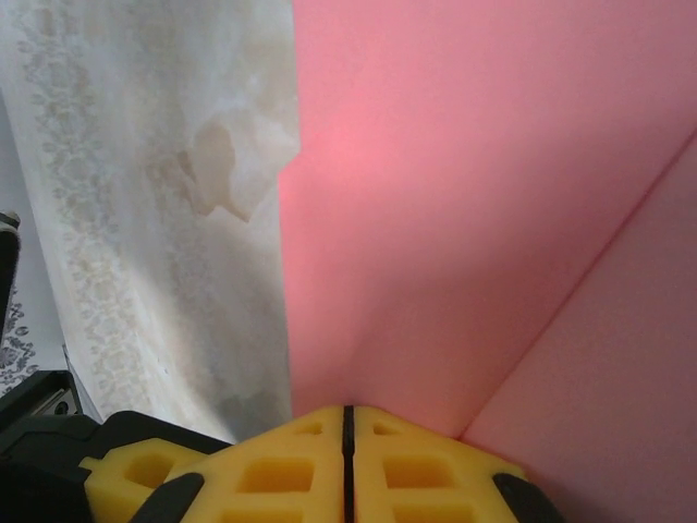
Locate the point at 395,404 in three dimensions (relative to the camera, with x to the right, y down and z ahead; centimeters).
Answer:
(1.0, 2.8, 8.6)

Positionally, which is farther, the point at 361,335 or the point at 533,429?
the point at 361,335

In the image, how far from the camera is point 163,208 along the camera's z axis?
0.163 m

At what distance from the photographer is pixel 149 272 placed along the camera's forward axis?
7.74 inches

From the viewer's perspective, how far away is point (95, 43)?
18.1 cm

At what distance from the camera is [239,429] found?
157mm

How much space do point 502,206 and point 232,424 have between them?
0.447ft

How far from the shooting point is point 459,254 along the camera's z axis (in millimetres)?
70

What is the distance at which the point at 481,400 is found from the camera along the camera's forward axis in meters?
0.074

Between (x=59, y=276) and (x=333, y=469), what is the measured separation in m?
0.503

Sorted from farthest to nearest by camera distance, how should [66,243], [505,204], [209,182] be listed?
[66,243] → [209,182] → [505,204]

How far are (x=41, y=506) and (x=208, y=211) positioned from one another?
8.6 centimetres

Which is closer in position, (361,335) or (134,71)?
(361,335)

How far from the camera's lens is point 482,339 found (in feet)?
0.232

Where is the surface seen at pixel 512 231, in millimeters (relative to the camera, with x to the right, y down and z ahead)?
(24, -5, 63)

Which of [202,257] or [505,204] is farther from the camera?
[202,257]

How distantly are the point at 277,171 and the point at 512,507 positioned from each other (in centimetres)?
7.9

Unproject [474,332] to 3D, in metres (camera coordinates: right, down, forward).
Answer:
(0.021, 0.011, 0.072)

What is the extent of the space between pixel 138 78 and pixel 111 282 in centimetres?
15.4

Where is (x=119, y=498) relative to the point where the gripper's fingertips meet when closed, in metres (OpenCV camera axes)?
(-0.053, 0.018, 0.004)

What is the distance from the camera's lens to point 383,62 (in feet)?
0.227

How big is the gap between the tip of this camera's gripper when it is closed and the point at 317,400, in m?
0.015

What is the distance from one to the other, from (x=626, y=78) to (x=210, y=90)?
0.099 meters

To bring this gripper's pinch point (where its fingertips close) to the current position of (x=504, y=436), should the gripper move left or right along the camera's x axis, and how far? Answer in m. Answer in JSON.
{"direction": "right", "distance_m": 0.025}

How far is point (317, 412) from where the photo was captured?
0.279ft

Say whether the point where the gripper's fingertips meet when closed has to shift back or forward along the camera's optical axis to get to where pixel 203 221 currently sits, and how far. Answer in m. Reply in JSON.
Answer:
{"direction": "forward", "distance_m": 0.044}

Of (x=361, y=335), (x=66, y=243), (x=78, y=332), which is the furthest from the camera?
(x=78, y=332)
